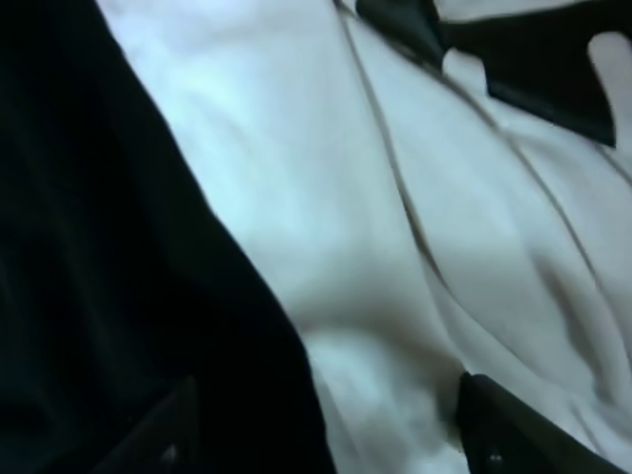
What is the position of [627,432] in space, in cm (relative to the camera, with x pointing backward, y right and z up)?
(-9.4, 7.2, -4.5)

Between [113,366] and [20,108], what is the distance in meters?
0.075

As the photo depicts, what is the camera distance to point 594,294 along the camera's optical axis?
8.9 cm

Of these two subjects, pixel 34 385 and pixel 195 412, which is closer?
pixel 195 412

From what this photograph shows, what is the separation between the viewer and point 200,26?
0.354ft

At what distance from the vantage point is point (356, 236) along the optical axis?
4.00 inches

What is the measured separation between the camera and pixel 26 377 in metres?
0.124

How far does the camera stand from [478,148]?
0.092 meters

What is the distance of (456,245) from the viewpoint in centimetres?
9.5

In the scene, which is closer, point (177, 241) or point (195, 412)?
point (195, 412)

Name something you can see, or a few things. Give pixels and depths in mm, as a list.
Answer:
- black garment [40, 237]: 122 mm
- white garment [474, 237]: 94 mm

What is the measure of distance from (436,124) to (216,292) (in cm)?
6.9

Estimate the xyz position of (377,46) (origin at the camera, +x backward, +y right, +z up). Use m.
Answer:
(-0.097, 0.014, 0.044)

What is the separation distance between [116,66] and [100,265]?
0.176ft

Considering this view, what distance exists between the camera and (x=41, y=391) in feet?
0.404

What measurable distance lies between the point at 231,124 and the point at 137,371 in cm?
7.0

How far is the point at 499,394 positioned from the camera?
3.05 inches

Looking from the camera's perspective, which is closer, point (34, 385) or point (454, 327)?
point (454, 327)
